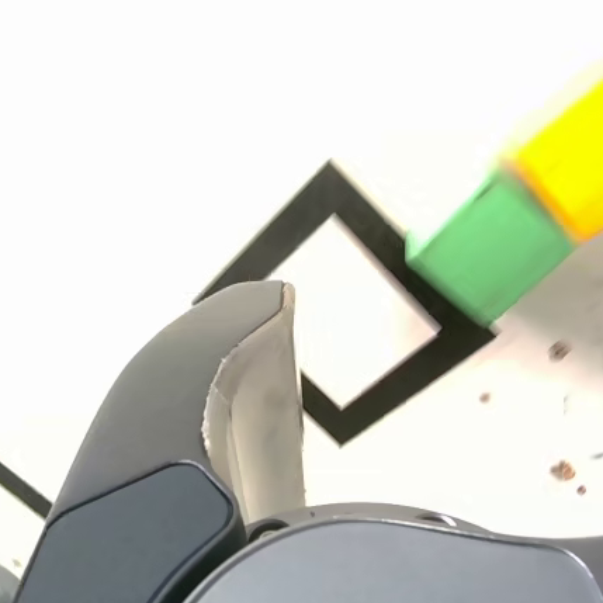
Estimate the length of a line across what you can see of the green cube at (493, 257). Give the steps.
True size: about 3.8 cm
Edges: (456, 214), (524, 292)
Apparent size = sqrt((524 - 456)^2 + (292 - 214)^2) = 103 px
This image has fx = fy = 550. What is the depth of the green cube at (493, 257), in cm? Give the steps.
Distance = focal length * true size / apparent size = 550 * 3.8 / 103 = 20.3 cm
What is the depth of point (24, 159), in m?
0.249
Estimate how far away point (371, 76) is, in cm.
20.8
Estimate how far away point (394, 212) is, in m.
0.228
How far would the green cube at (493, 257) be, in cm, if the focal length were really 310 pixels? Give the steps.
Distance = focal length * true size / apparent size = 310 * 3.8 / 103 = 11.4 cm
